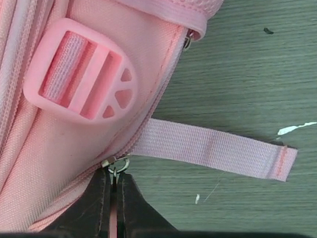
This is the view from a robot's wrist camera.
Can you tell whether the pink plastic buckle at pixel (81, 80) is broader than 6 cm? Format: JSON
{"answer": false}
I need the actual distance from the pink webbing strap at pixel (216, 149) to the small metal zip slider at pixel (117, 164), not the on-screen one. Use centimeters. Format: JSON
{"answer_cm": 12.2}
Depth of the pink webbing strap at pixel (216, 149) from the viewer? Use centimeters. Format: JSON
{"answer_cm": 23.9}
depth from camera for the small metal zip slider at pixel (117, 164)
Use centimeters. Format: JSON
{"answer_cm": 14.0}
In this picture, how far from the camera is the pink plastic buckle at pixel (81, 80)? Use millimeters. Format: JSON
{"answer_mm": 116}
